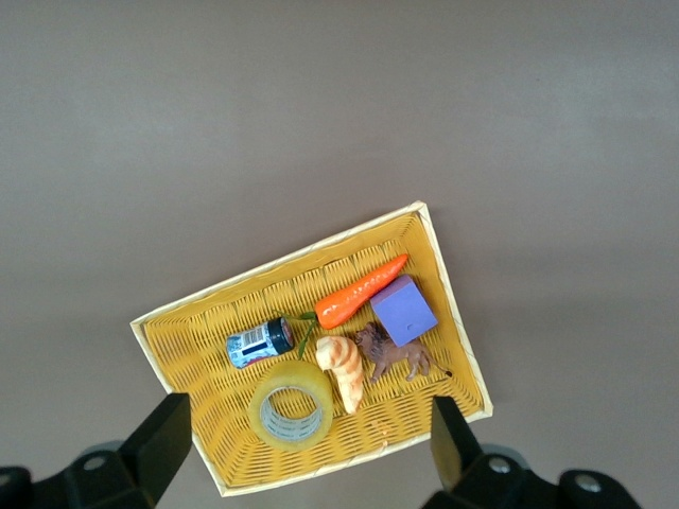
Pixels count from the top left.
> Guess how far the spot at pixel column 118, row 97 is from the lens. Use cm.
51.5 centimetres
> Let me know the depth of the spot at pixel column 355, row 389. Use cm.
54.2 centimetres
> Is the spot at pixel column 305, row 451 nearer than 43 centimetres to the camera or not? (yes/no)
no
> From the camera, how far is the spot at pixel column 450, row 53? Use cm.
49.9 centimetres
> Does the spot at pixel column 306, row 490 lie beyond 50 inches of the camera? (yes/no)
no
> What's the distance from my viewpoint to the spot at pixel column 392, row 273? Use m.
0.523 metres
